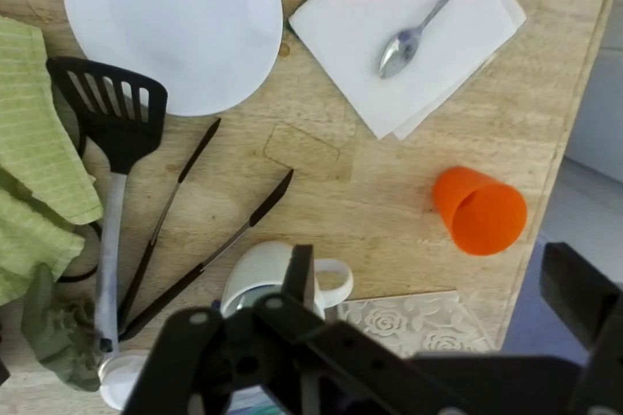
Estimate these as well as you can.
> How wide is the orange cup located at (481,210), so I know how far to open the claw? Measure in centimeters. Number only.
10.1
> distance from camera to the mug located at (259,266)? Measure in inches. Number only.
15.1
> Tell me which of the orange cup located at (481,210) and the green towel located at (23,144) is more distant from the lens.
orange cup
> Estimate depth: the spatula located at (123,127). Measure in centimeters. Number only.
38.2
